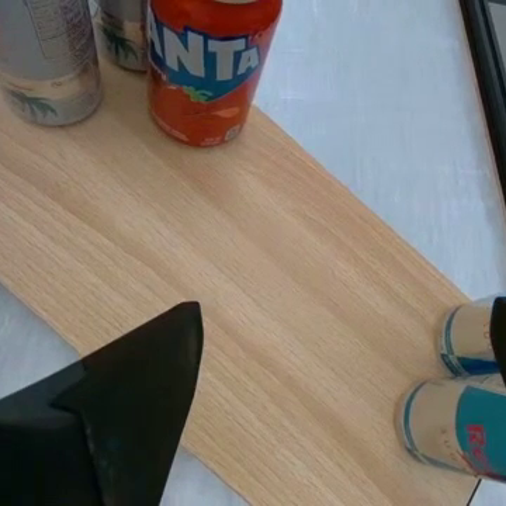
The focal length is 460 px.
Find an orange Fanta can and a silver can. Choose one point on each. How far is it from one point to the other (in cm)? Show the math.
Orange Fanta can: pixel (211, 63), depth ≈ 22.5 cm
Silver can: pixel (38, 56), depth ≈ 22.3 cm
Offset in the image plane ≈ 8.5 cm
Depth offset = 22.5 - 22.3 = 0.2 cm
Total distance = sqrt(offset in the image plane^2 + depth offset^2) = sqrt(8.5^2 + 0.2^2) = 8.5 cm
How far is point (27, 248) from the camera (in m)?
0.26
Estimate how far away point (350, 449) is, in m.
0.28
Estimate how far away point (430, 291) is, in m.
0.33
